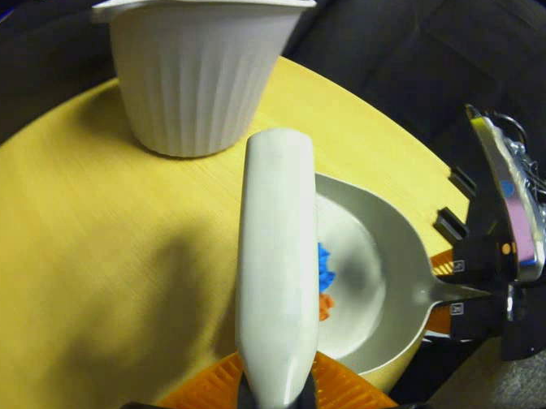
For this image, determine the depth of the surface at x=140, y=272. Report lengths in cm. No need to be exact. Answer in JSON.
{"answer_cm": 24}
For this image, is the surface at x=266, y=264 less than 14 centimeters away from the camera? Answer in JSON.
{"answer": true}
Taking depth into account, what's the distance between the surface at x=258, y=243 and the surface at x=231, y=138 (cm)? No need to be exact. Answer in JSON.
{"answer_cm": 23}
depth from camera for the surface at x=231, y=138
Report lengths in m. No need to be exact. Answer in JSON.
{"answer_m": 0.30}
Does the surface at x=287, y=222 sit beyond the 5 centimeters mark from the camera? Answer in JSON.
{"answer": true}
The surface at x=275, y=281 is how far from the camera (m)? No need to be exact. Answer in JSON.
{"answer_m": 0.10}
